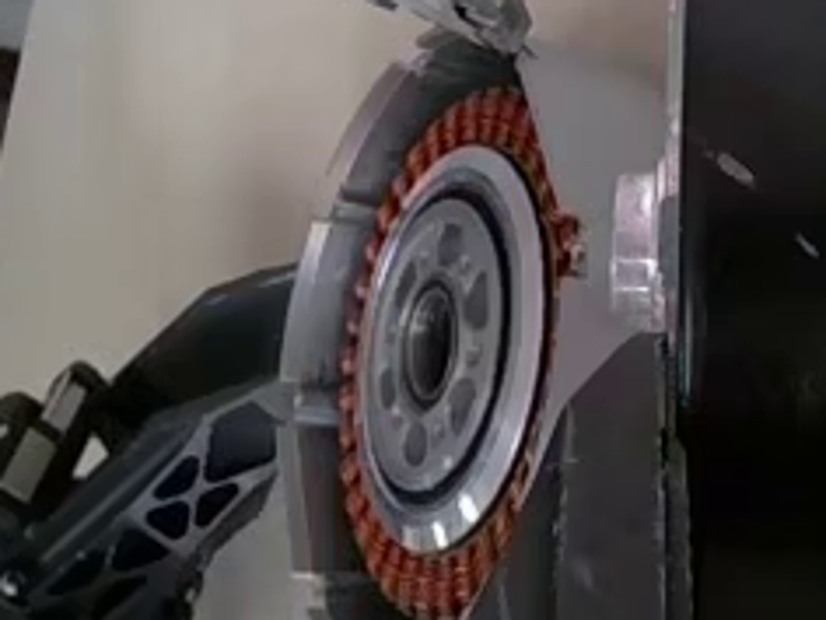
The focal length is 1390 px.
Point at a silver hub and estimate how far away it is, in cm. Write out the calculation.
Position in the image: (456, 295)
Opposite edges: (421, 552), (479, 149)
Size in the image = sqrt((479 - 421)^2 + (552 - 149)^2) = 407 px
Physical size ≈ 6.0 cm
Depth = focal length * physical size / size in the image = 1390 * 6.0 / 407 = 20.5 cm
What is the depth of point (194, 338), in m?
0.30
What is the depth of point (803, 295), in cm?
8.0
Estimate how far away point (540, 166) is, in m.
0.19
